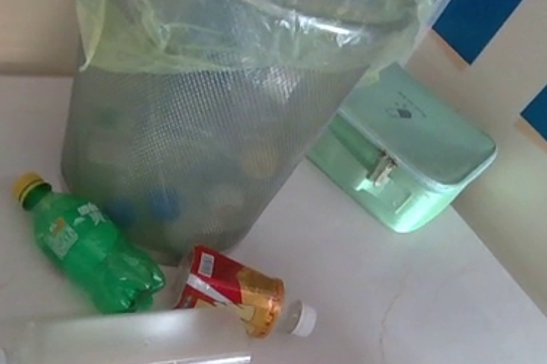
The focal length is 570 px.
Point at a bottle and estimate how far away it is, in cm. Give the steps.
Pixel: (77, 239)
Edge pixels: (60, 267), (108, 218)
Span in pixels = sqrt((108 - 60)^2 + (267 - 218)^2) = 69 px
Real span ≈ 5.7 cm
Distance = focal length * real span / span in pixels = 570 * 5.7 / 69 = 47.1 cm
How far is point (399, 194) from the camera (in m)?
0.699
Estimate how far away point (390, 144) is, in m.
0.688
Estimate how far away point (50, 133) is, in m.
0.616
